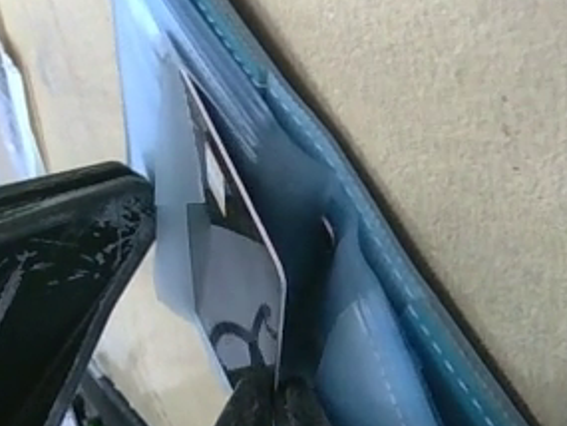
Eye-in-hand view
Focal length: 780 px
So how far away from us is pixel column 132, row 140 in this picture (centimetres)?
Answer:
18.2
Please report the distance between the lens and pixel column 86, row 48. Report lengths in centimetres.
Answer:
23.8
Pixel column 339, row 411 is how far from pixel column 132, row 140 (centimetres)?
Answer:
8.8
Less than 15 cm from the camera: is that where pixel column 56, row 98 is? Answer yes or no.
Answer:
No.
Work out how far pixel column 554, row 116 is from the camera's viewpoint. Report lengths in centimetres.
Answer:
8.2
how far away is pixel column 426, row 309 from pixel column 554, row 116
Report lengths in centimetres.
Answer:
3.6
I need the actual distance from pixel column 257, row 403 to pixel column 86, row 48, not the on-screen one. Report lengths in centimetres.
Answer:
14.8
